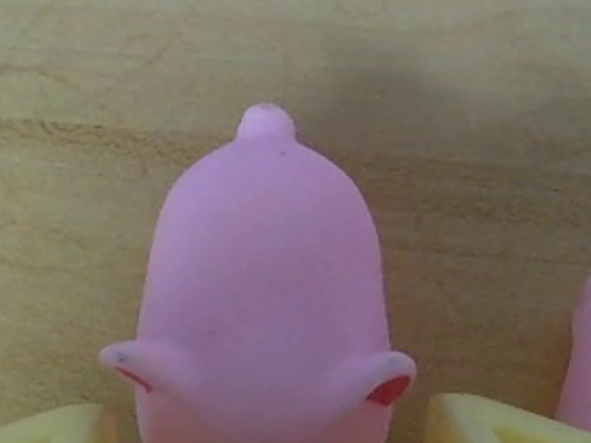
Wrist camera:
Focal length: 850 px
Who is nearer to the camera, the spot at pixel [40, 387] or the pink pig @ [261, 313]?
The pink pig @ [261, 313].
ok so the spot at pixel [244, 96] and the spot at pixel [579, 339], which one is further away from the camera in this shot
The spot at pixel [244, 96].
The spot at pixel [342, 187] and the spot at pixel [483, 27]: which of them is farther from the lens?
The spot at pixel [483, 27].
I need to know: is the spot at pixel [29, 9] over 30cm from the camera? (Y/N)
N.
What's the depth of the spot at pixel [122, 18] in this frame, in cm?
About 14.0cm.
